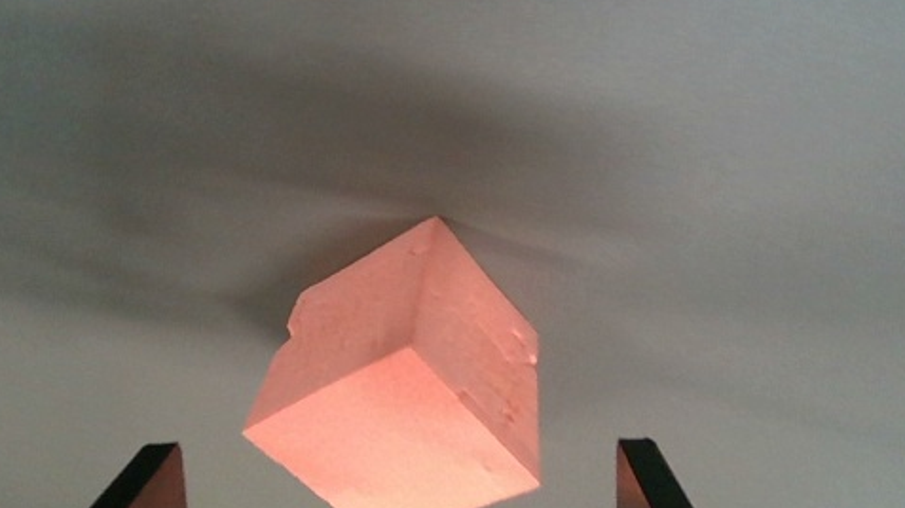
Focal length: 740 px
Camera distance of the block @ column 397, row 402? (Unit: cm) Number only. 19.0
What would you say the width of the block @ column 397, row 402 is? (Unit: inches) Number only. 3.3
